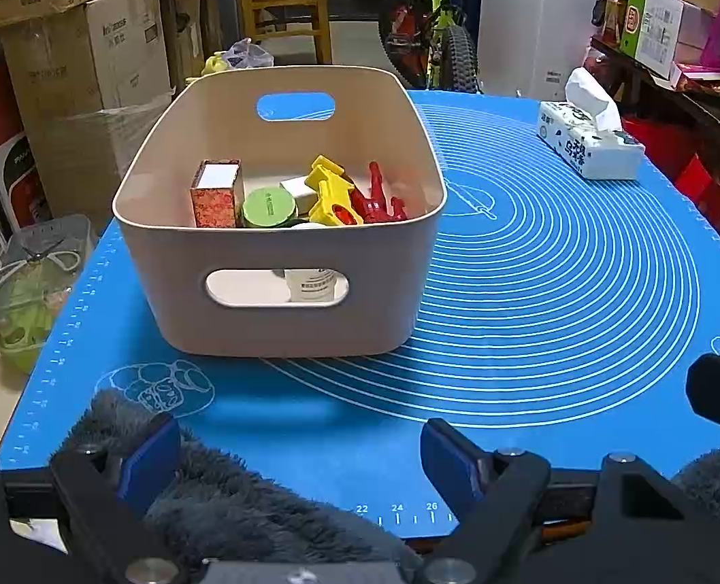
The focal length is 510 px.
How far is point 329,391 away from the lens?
325mm

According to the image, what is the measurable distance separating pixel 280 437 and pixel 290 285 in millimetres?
123

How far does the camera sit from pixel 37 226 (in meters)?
0.954

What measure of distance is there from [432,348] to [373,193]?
0.172 metres

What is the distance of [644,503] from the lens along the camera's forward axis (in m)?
0.080

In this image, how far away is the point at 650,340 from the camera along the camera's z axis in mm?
369

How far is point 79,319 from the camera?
36.3cm

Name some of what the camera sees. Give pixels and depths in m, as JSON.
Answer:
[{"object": "red toy", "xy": [378, 200], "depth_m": 0.458}, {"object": "beige bin", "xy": [167, 241], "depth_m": 0.258}, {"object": "tissue box", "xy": [588, 146], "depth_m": 0.543}, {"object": "blue mat", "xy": [561, 296], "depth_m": 0.406}, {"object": "yellow toy", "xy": [330, 190], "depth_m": 0.425}, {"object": "green round lid", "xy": [267, 209], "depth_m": 0.435}]

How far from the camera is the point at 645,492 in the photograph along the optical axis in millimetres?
80

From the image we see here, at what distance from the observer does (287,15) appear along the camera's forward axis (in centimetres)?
236.1

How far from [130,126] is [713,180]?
4.336ft

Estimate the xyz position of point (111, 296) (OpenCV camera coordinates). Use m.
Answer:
(-0.205, 0.003, 0.387)

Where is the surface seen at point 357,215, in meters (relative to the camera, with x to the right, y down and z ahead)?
(-0.002, -0.064, 0.423)

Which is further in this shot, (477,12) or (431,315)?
(477,12)

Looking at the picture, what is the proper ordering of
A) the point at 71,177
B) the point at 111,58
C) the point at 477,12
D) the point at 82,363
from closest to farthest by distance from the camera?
1. the point at 82,363
2. the point at 111,58
3. the point at 71,177
4. the point at 477,12

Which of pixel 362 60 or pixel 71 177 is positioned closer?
pixel 71 177

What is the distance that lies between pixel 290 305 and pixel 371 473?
0.110 metres

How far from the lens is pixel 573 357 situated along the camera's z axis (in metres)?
0.354
